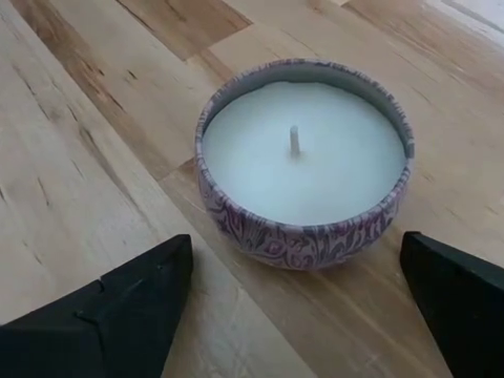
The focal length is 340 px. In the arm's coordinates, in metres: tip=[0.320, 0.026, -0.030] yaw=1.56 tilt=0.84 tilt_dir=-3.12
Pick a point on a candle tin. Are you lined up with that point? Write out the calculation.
Candle tin: pixel (302, 163)
Spot straight below the gripper: (302, 247)
Offset right in the picture: about -0.001 m
Offset up in the picture: about 0.013 m
Picture right, in the arm's axes = (cos(yaw), sin(yaw)) = (cos(1.56), sin(1.56)) = (0.011, 1.000)
Picture up, in the arm's axes = (-sin(yaw), cos(yaw)) = (-1.000, 0.011)
Move = offset right * picture right + offset up * picture up = -0.001 * (0.011, 1.000) + 0.013 * (-1.000, 0.011) = (-0.013, -0.001) m
Goal = tip + move = (0.320, 0.026) + (-0.013, -0.001) = (0.307, 0.025) m
Length of the move = sqrt((-0.013)^2 + (-0.001)^2) = 0.013 m
Lined up (within 0.02 m)? 0.013 < 0.02, so yes
